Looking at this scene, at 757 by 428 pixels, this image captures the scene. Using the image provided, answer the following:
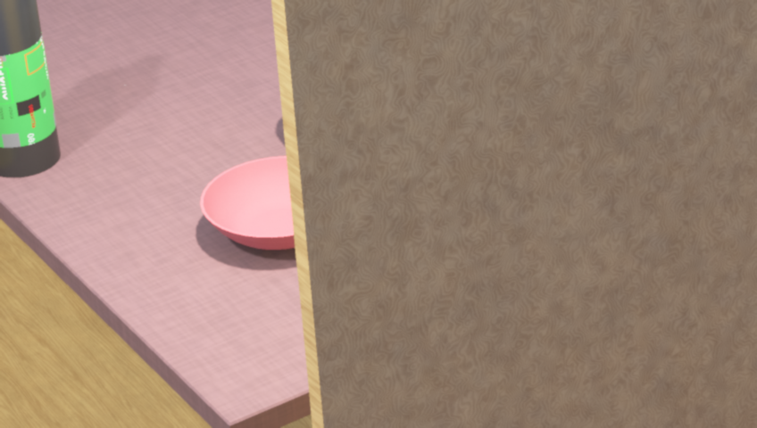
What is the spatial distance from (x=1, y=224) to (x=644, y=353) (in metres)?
2.082

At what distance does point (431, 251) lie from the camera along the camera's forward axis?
73.01 inches

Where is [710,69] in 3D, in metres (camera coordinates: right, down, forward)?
(0.292, -0.128, 1.948)

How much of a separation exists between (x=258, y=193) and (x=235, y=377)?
323 mm

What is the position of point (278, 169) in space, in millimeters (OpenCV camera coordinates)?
(-109, -48, 2428)

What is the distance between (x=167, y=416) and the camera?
340.8cm

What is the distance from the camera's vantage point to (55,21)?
2846 mm

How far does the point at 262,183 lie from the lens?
7.955 ft

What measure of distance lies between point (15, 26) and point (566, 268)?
2.530ft

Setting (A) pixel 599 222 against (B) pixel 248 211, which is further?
(B) pixel 248 211

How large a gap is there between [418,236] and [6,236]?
2.162 metres

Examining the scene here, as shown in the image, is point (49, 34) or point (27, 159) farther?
point (49, 34)

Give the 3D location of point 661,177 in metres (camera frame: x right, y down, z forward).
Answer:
(0.251, -0.032, 1.972)

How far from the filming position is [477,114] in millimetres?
1818

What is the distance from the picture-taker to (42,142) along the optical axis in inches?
98.48

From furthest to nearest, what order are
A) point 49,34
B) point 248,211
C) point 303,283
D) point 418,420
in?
point 49,34
point 248,211
point 418,420
point 303,283

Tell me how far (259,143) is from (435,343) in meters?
0.695

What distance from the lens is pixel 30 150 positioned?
8.189ft

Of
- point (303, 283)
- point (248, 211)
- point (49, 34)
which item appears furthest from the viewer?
point (49, 34)

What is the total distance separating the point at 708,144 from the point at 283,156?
0.596 m

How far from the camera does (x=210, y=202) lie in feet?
7.790

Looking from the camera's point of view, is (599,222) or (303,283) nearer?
(303,283)

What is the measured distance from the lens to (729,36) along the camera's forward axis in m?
1.945
